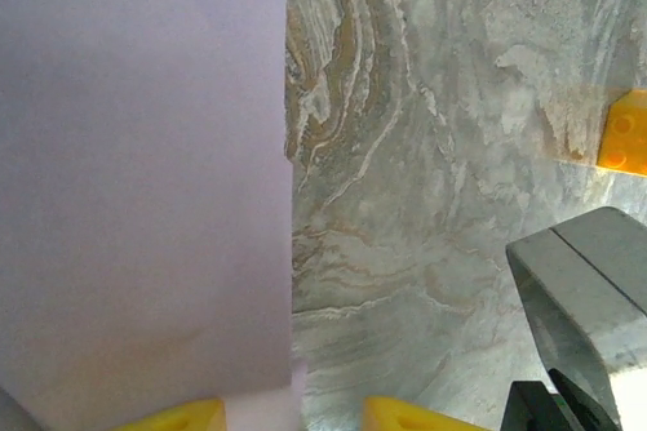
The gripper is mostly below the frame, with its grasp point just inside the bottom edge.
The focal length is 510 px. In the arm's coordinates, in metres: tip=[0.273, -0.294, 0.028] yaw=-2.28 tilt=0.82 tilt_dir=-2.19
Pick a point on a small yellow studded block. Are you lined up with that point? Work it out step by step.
Small yellow studded block: pixel (643, 132)
Spot straight below the gripper: (244, 394)
Offset right in the picture ≈ 0.230 m
Offset up in the picture ≈ 0.026 m
Picture right, in the arm's axes = (cos(yaw), sin(yaw)) = (cos(-2.28), sin(-2.28)) = (-0.651, -0.759)
Picture up, in the arm's axes = (-sin(yaw), cos(yaw)) = (0.759, -0.651)
Move = offset right × picture right + offset up × picture up = 0.230 × (-0.651, -0.759) + 0.026 × (0.759, -0.651) = (-0.130, -0.191) m
New position = tip + move = (0.273, -0.294) + (-0.130, -0.191) = (0.143, -0.485) m
Length of the move = √((-0.130)² + (-0.191)²) = 0.231 m
Lined up (within 0.02 m)? 0.231 ≥ 0.02, so no
